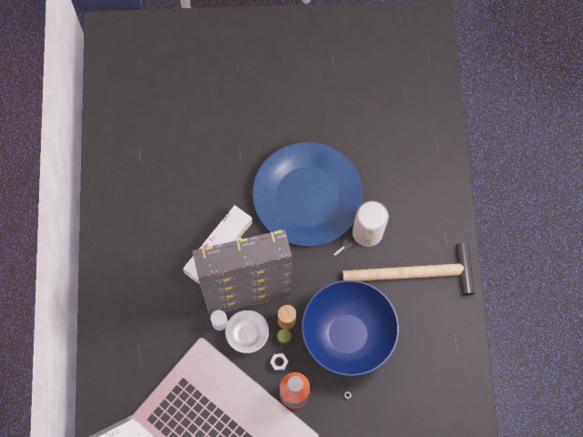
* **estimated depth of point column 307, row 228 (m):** 2.16
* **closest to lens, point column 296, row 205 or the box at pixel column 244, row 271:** box at pixel column 244, row 271
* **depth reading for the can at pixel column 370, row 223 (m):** 2.04
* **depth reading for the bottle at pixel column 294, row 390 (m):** 1.92
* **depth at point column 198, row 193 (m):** 2.19
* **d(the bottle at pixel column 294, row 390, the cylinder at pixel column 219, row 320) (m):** 0.24
